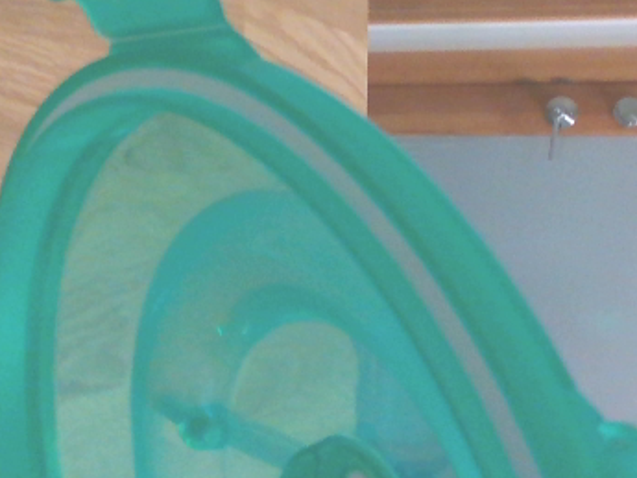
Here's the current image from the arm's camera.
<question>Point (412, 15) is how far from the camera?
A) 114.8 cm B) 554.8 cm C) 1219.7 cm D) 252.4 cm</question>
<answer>D</answer>
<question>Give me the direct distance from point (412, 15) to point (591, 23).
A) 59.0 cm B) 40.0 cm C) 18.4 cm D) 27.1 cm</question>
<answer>B</answer>
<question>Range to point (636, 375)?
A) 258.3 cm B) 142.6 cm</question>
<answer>A</answer>
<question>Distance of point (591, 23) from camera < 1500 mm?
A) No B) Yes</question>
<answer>A</answer>
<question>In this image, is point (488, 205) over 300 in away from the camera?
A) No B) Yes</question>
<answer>A</answer>
